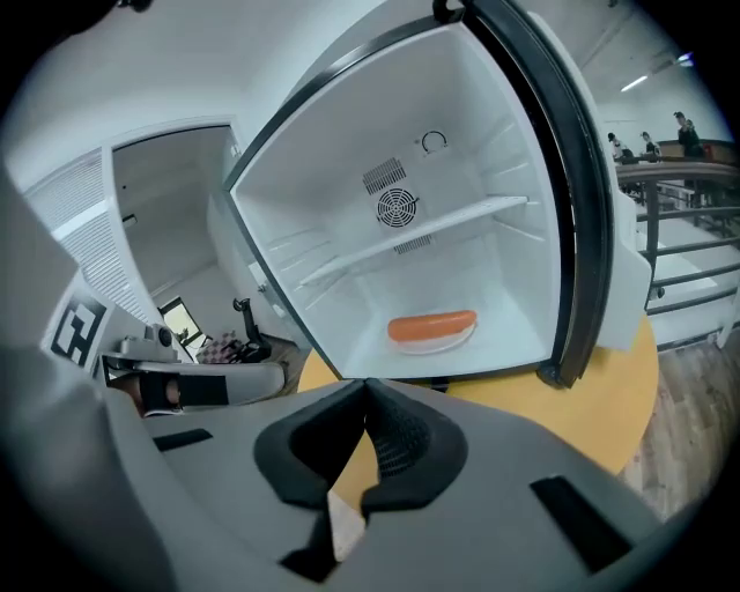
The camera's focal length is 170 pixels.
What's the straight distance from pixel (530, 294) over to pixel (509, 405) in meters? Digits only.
0.173

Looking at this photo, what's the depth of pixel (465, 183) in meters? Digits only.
0.281

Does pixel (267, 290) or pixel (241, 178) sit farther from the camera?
pixel (267, 290)

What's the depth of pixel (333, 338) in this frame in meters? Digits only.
0.358

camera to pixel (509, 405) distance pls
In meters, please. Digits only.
0.196

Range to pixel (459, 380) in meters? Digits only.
0.262

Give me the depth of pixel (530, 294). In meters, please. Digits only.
0.213

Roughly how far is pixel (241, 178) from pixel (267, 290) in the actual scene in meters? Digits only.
1.790

